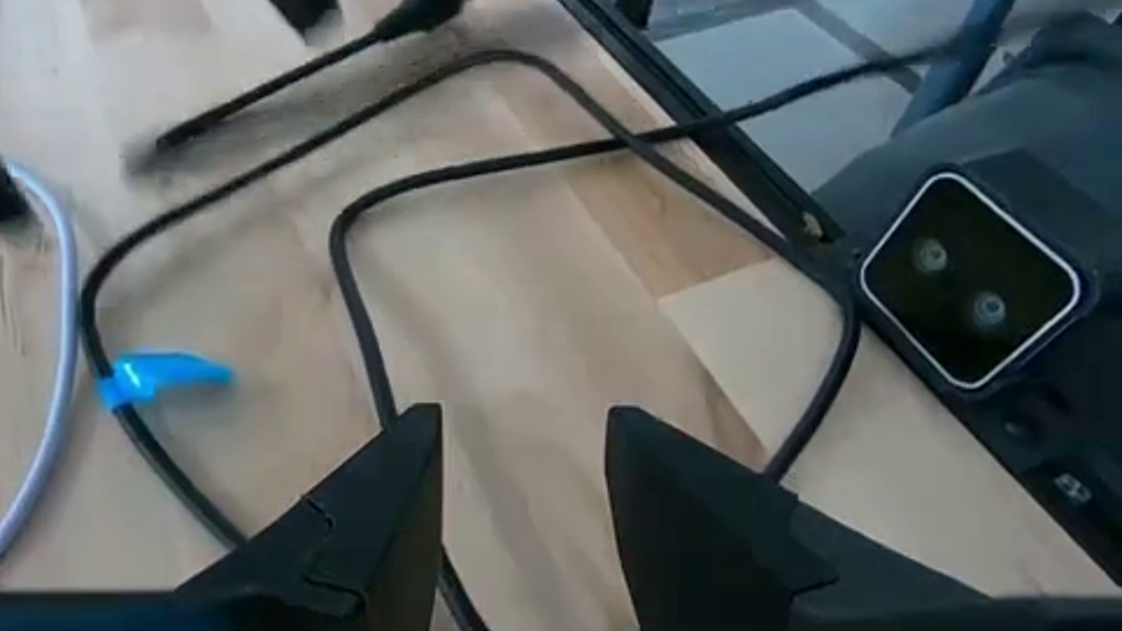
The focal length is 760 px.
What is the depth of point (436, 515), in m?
0.090
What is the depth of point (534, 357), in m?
0.213
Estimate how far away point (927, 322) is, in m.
0.191
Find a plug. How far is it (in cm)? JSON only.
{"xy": [427, 1], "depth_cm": 32.1}
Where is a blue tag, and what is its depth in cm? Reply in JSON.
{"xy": [164, 373], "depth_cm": 19.3}
